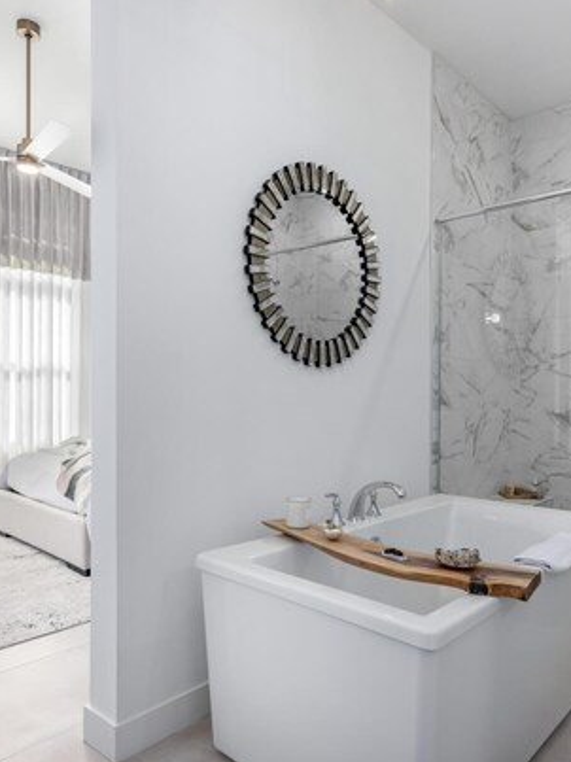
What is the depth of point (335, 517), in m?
2.03
